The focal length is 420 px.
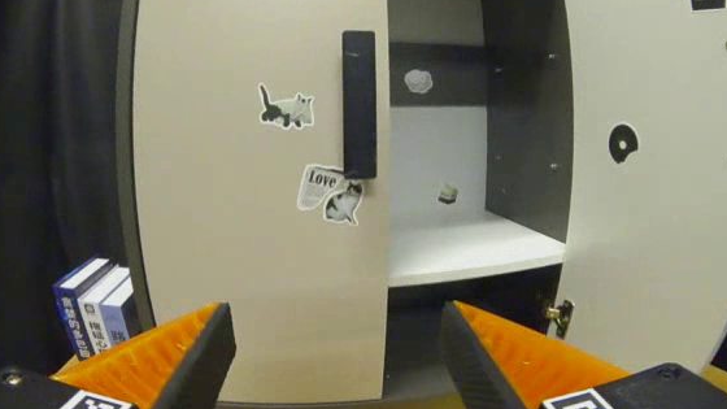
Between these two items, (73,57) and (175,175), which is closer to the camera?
(175,175)

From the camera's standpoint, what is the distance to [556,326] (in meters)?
0.504

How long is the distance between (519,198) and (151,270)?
0.520m

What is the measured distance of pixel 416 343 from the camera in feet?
2.050

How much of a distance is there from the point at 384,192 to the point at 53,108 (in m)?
0.763

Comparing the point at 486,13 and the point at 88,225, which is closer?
the point at 486,13

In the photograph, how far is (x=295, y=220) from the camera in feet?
1.271

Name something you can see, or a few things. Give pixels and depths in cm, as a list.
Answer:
- black vertical handle [357,103]: 33.8 cm
- open door [658,88]: 29.4 cm
- beige shoe cabinet [260,44]: 33.9 cm

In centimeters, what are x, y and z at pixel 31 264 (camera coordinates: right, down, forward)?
(-64.8, 17.7, 63.1)

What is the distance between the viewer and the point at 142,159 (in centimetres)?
34.7

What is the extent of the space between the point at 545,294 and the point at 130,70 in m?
0.590

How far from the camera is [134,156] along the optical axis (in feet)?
1.140

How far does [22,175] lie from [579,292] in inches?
37.17

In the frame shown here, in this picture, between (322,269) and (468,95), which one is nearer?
(322,269)

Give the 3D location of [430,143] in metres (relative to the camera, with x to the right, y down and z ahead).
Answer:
(0.113, -0.113, 0.681)

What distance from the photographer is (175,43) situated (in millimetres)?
324

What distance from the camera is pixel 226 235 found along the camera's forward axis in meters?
0.381

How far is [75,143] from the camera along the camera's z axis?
0.719 metres
